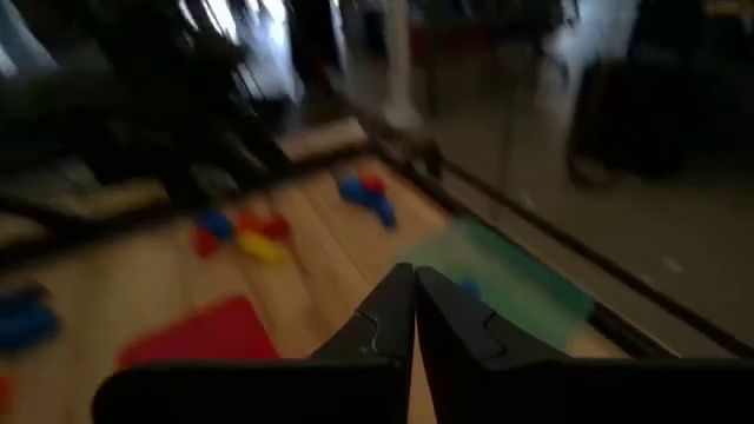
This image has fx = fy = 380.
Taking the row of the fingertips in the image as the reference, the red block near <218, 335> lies below it.
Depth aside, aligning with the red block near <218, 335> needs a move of 16.6 centimetres left and 17.8 centimetres down.
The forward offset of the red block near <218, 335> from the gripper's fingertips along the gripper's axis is 20.3 centimetres.
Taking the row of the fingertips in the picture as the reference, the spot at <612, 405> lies below it.
